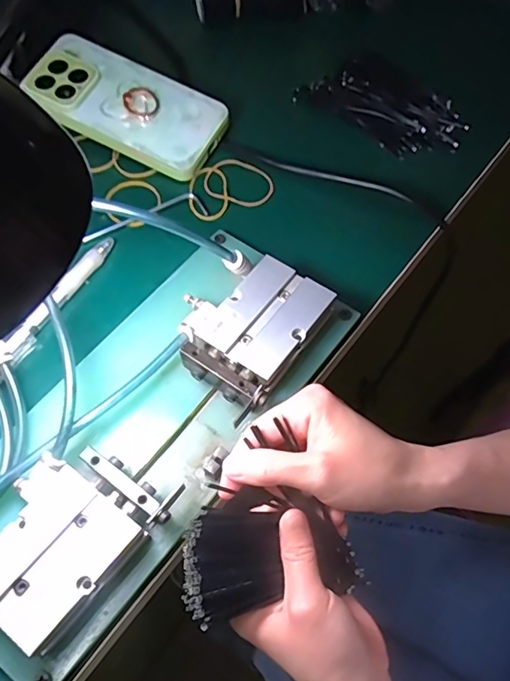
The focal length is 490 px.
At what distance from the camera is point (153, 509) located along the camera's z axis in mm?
243

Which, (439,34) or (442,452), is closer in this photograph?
(442,452)

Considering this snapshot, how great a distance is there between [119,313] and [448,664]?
1.472 ft

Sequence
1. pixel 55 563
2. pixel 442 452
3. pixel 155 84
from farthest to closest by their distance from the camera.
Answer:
pixel 155 84
pixel 442 452
pixel 55 563

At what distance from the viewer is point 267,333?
0.977 ft

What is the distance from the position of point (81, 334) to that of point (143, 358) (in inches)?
2.10

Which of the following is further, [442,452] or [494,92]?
[494,92]

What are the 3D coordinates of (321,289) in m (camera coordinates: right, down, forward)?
(0.041, -0.029, 0.311)

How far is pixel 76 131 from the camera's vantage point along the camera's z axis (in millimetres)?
417

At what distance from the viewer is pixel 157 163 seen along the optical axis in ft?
1.33

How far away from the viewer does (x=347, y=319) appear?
326 millimetres

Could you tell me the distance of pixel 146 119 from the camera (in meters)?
0.41

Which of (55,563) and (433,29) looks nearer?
(55,563)

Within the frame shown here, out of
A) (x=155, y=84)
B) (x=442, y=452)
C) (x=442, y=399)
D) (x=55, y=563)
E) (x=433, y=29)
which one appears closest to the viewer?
(x=55, y=563)

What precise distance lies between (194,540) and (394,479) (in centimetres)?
10.9

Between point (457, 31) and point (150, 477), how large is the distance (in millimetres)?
679

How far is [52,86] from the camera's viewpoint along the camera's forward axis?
423 millimetres

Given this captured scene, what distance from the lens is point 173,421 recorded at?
292mm

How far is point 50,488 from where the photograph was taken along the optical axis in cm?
25.1

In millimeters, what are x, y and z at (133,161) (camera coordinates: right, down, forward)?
(-95, -135, 414)

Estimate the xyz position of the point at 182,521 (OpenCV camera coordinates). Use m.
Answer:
(-0.040, 0.101, 0.259)

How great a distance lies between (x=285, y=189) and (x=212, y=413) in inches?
7.75

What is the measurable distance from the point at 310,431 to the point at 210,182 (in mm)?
232
